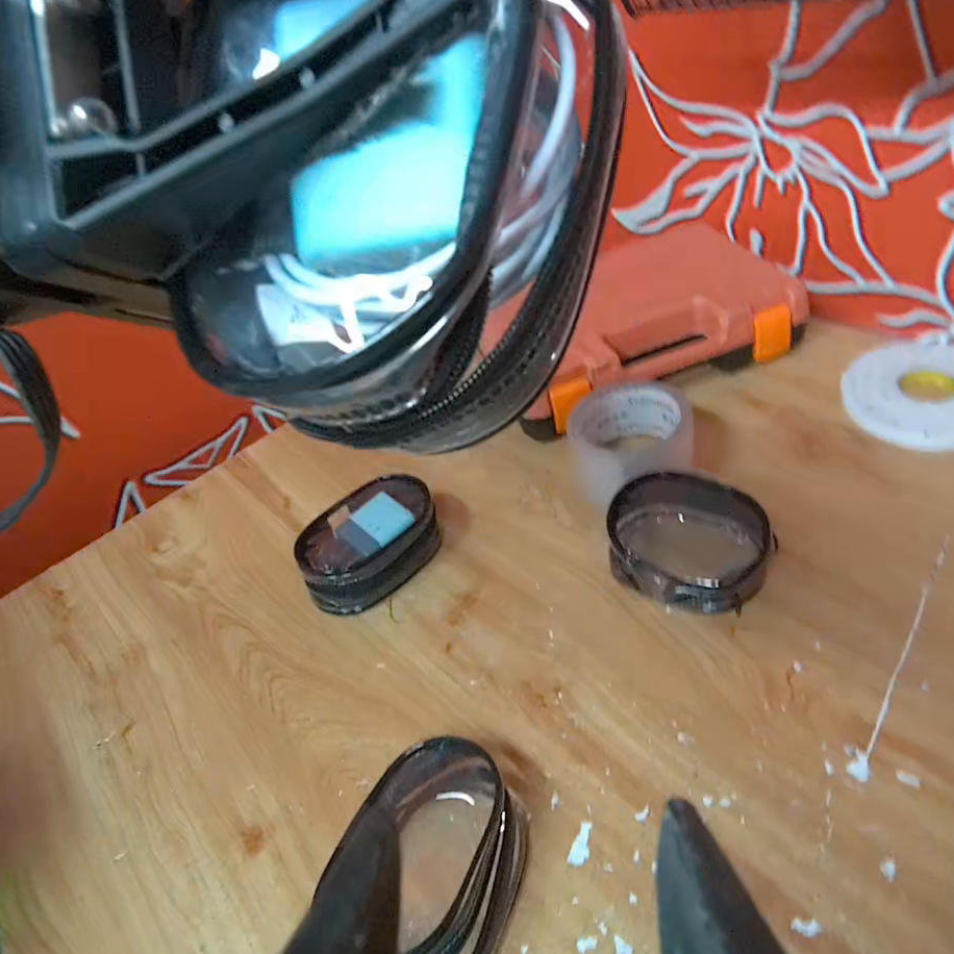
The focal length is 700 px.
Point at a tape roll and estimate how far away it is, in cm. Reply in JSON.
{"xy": [632, 421], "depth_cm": 54.2}
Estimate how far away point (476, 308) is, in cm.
12.1
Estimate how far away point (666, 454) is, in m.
0.494
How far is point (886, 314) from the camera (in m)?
0.651
